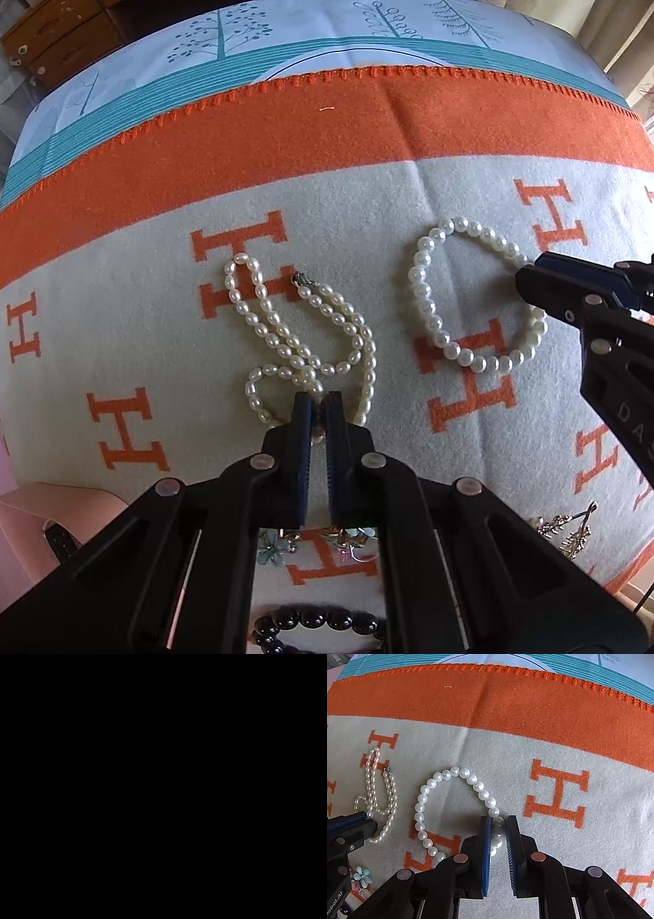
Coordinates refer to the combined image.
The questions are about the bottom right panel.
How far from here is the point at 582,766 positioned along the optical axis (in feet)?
0.421

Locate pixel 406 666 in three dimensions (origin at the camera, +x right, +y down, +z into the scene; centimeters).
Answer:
(-10.8, -15.0, 17.8)

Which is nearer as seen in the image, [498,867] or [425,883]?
[425,883]

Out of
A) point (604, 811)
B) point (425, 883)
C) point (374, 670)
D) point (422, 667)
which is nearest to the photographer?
point (425, 883)

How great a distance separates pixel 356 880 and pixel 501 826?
0.557 ft

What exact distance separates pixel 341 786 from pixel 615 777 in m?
0.278

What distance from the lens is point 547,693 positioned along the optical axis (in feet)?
0.471

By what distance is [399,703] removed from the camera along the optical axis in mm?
168

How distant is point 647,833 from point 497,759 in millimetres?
144

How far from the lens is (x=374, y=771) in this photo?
6.09 inches

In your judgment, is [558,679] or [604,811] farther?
[558,679]

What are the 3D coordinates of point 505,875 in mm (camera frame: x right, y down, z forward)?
(10, 66, 123)

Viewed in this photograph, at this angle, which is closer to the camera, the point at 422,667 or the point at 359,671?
the point at 422,667

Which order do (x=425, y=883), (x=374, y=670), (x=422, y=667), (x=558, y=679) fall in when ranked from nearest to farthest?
(x=425, y=883) < (x=558, y=679) < (x=422, y=667) < (x=374, y=670)

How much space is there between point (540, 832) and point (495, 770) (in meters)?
0.057

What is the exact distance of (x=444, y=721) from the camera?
0.502ft

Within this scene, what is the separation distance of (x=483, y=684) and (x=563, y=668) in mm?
85

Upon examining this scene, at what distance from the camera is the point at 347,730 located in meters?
0.177

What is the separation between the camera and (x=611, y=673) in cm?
14.0

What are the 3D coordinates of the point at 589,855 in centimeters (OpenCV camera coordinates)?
(7.3, 5.2, 11.6)

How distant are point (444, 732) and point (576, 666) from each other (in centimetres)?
15.4

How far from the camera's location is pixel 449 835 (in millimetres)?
135

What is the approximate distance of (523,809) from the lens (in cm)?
13.0
